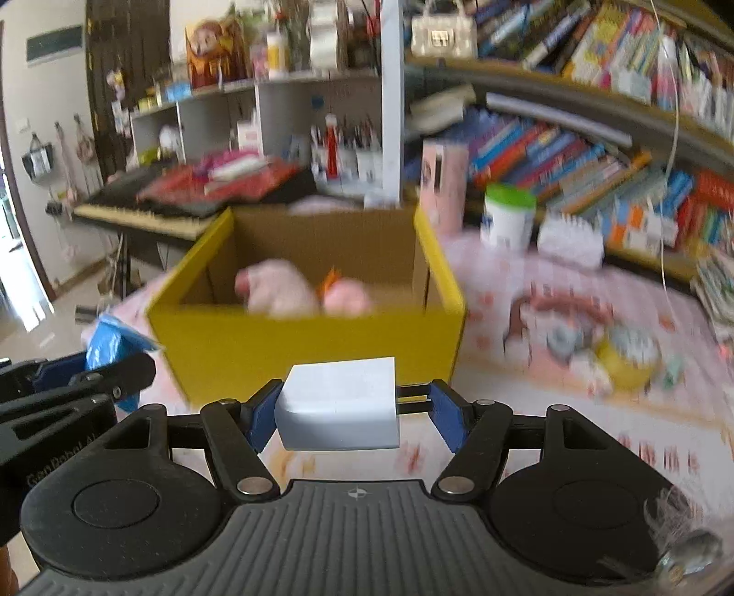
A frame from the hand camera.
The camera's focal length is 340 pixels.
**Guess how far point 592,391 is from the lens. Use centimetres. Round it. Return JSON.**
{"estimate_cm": 30}

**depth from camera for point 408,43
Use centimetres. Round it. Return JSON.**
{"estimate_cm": 54}

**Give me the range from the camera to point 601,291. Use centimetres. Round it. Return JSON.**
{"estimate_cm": 47}

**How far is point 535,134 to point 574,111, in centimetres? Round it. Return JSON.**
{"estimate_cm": 11}

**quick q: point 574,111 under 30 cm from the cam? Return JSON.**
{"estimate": false}

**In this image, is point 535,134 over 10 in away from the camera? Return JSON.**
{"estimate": true}

